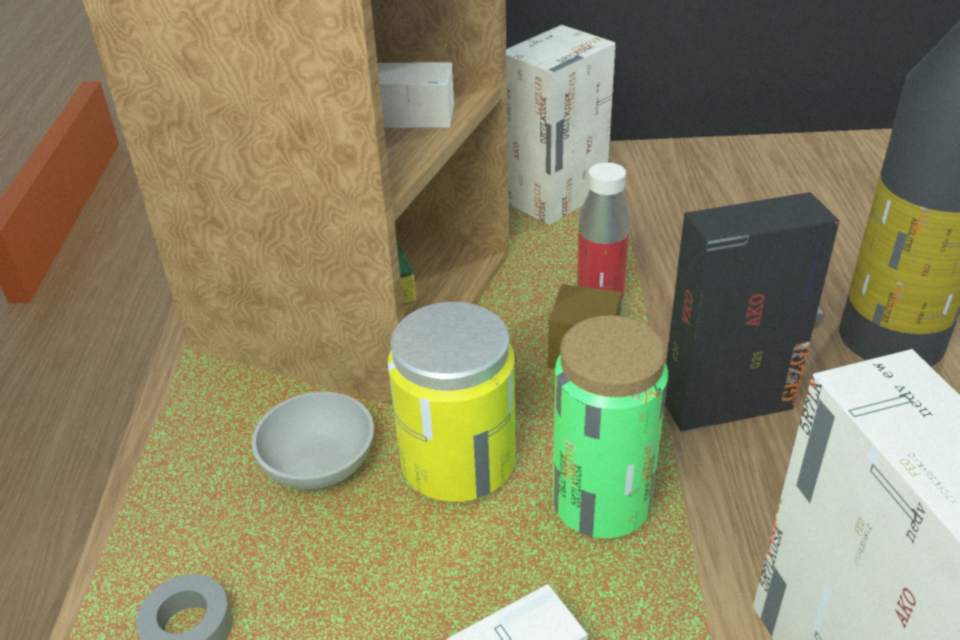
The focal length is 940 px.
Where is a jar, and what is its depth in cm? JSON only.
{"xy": [453, 400], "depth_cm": 61.7}
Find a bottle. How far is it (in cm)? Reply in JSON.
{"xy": [604, 231], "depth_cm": 78.4}
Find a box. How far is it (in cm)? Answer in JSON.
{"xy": [557, 119], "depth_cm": 90.0}
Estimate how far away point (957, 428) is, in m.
0.448
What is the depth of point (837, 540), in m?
0.492
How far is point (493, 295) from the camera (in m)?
0.879
